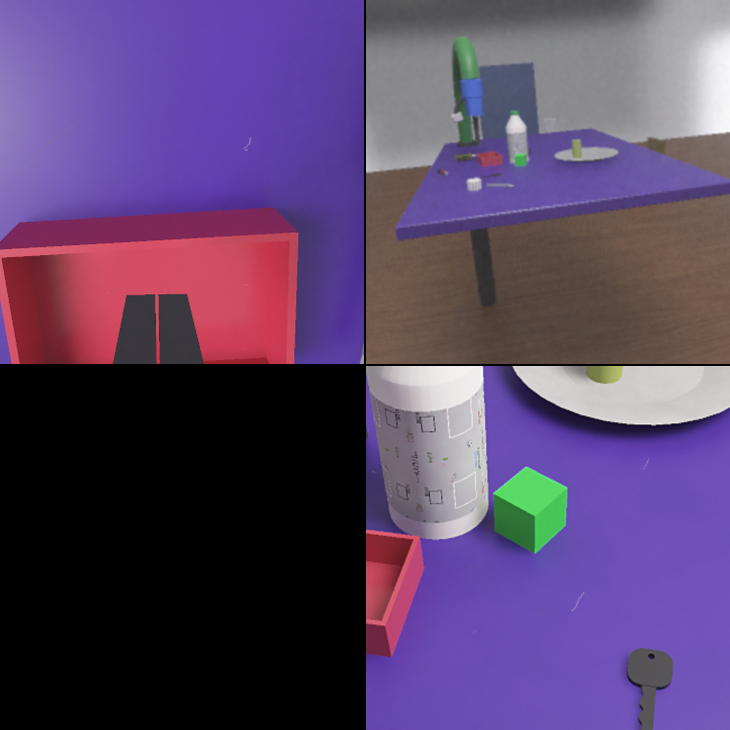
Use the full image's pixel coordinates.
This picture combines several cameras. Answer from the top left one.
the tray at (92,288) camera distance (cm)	16
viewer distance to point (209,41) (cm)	15
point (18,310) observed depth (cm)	14
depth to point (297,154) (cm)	16
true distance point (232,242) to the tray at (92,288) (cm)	6
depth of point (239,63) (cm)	15
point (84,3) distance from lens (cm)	14
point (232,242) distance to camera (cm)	13
